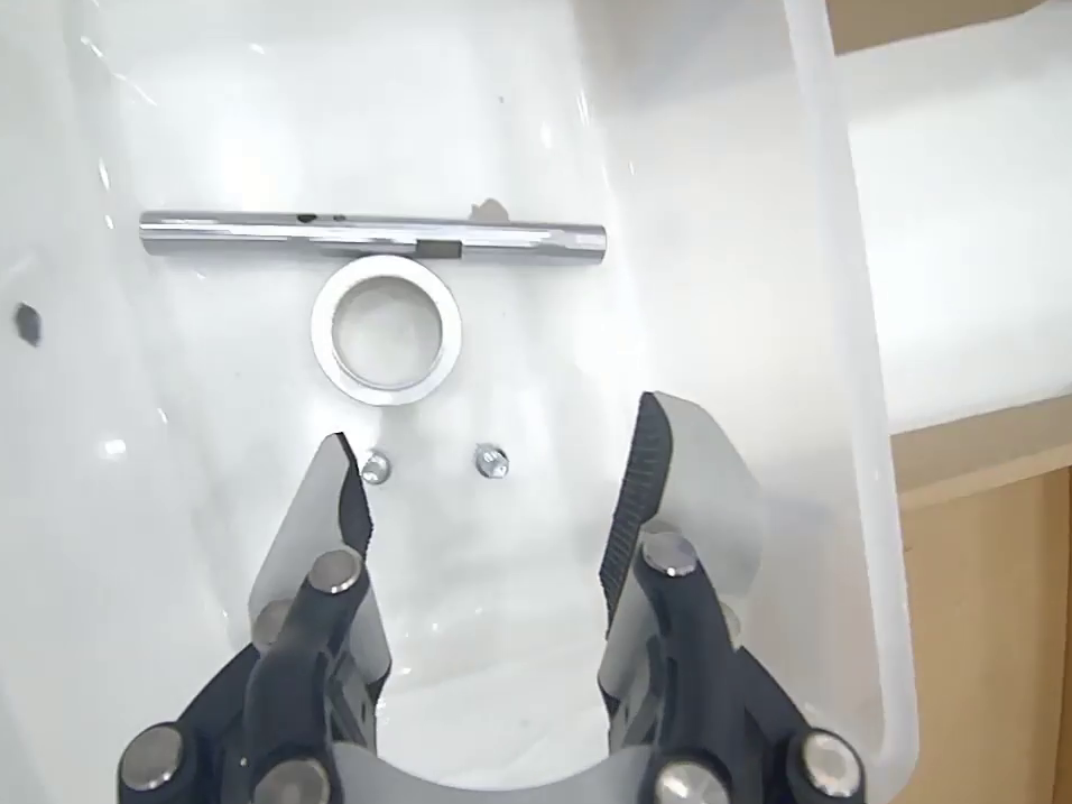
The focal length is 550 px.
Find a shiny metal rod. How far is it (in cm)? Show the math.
Pixel: (322, 233)
Edges: (140, 231), (605, 243)
Span in the image = sqrt((605 - 140)^2 + (243 - 231)^2) = 465 px
Physical span ≈ 15.9 cm
Distance = focal length * physical span / span in the image = 550 * 15.9 / 465 = 18.8 cm
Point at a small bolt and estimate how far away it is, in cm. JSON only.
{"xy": [491, 459], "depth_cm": 20.8}
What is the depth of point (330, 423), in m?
0.196
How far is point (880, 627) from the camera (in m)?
0.132
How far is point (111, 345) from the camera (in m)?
0.176
